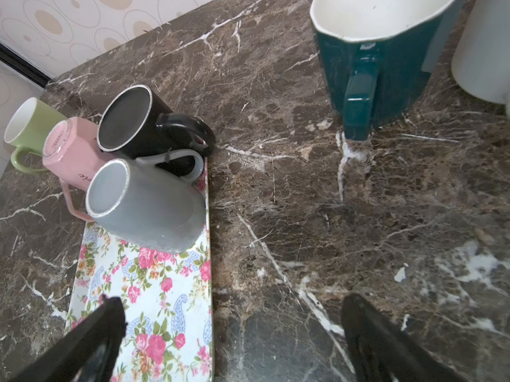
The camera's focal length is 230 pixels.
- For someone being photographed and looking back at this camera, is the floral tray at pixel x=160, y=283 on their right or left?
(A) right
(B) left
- A
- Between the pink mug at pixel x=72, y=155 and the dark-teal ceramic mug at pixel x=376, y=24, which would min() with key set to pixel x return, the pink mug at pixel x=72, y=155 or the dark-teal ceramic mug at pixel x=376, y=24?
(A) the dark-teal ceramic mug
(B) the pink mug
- B
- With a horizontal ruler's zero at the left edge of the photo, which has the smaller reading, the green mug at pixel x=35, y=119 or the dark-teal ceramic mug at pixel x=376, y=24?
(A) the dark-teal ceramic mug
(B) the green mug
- B
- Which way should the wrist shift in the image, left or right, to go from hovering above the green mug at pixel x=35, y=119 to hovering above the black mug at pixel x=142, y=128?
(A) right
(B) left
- A
